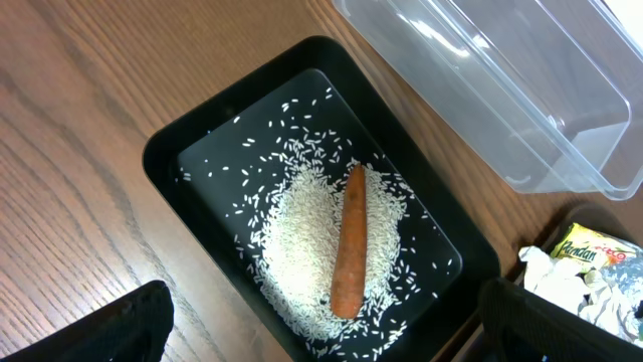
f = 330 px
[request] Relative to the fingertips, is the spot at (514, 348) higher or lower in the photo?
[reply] lower
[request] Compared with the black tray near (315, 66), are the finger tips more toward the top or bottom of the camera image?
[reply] bottom
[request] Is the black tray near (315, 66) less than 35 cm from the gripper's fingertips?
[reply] yes
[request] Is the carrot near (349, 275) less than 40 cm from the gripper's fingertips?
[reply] yes
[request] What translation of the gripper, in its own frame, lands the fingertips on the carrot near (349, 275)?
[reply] right 2.1 cm, then down 11.2 cm, then forward 13.3 cm
